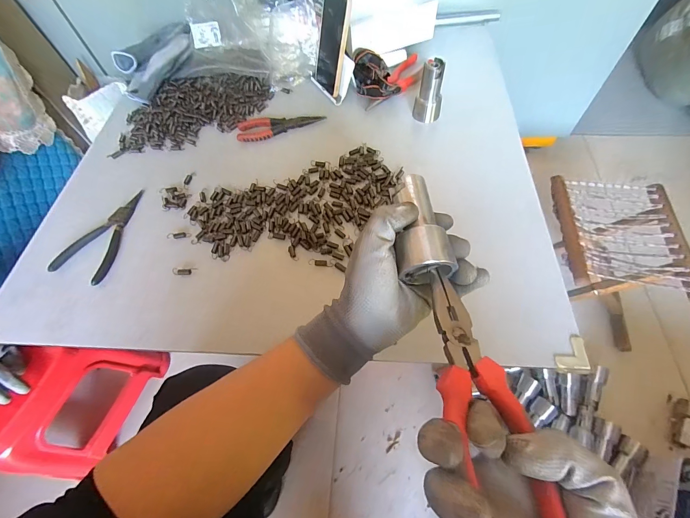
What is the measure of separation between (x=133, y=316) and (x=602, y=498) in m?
0.50

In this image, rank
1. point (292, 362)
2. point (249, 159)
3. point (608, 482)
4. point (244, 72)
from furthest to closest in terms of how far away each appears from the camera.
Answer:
point (244, 72) → point (249, 159) → point (292, 362) → point (608, 482)

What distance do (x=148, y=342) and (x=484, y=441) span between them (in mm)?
409

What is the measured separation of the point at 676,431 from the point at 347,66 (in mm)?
1007

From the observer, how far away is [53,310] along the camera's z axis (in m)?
0.44

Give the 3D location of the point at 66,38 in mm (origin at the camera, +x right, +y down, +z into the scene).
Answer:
(-662, -526, 765)

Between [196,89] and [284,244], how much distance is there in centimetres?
41.3

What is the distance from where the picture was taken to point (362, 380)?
0.78 meters

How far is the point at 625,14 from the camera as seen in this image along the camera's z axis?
0.72 metres

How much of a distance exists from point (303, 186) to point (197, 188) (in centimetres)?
18.0

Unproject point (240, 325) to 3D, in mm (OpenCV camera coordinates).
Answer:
(-137, 87, 422)

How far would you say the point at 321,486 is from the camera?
0.69 metres

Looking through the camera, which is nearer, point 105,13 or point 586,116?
point 105,13

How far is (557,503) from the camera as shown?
177 mm

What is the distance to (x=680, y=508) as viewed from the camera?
0.53 metres

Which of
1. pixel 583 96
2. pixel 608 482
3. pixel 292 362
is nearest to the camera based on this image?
pixel 608 482

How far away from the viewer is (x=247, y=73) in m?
0.64

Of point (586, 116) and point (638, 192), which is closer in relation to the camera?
point (638, 192)

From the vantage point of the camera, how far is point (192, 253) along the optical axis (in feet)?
1.57

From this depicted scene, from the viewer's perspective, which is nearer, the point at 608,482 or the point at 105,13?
the point at 608,482

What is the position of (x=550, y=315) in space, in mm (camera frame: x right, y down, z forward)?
(263, 72, 412)

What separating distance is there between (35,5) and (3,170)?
14.18 inches

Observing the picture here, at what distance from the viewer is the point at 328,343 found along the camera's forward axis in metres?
0.25
